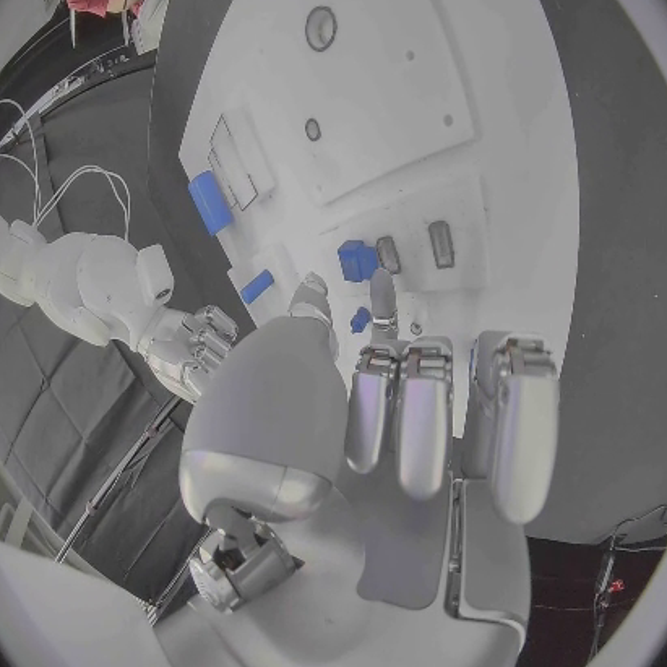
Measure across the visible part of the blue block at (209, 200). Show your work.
Actual size ≈ 6.2 cm
Endpoints: (197, 175), (223, 228)
Apparent size = √((223 - 197)² + (228 - 175)²) = 59 px
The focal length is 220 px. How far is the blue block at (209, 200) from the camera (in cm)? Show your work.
Distance from the camera = focal length · actual size / apparent size = 220 · 6.2 / 59 = 23.1 cm
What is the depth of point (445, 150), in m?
0.10
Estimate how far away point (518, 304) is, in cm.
11.1
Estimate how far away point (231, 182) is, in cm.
19.3
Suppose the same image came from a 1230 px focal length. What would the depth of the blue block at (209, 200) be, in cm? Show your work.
Distance from the camera = focal length · actual size / apparent size = 1230 · 6.2 / 59 = 129.3 cm
